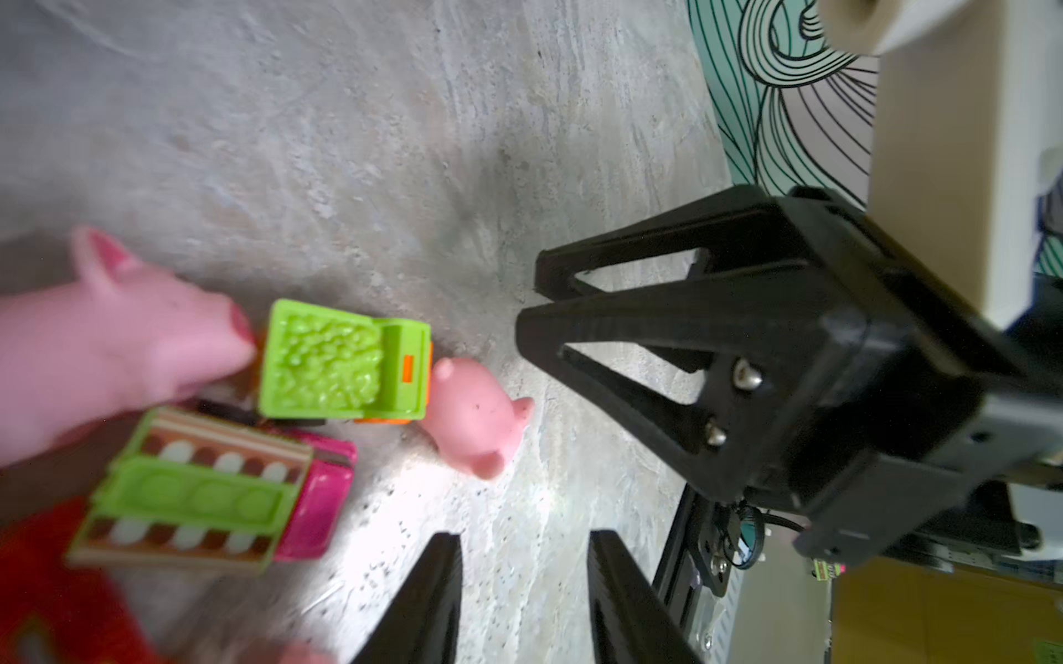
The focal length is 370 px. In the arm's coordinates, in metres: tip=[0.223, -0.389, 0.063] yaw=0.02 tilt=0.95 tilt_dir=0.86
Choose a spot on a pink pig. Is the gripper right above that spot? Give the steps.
Pink pig: pixel (116, 342)
Going straight down, the gripper lands at: (422, 509)
Error right in the picture ≈ -0.079 m
Error up in the picture ≈ 0.045 m
Picture right, in the arm's axes = (cos(yaw), sin(yaw)) = (cos(0.02), sin(0.02)) = (1.000, 0.020)
Picture up, in the arm's axes = (-sin(yaw), cos(yaw)) = (-0.020, 1.000)
Move = error right * picture right + error up * picture up = -0.079 * (1.000, 0.020) + 0.045 * (-0.020, 1.000) = (-0.080, 0.043) m
Goal = tip + move = (0.223, -0.389) + (-0.080, 0.043) = (0.143, -0.346) m
Distance to move = sqrt((-0.080)^2 + 0.043^2) = 0.091 m
Lined up (within 0.02 m)? 0.091 >= 0.02, so no
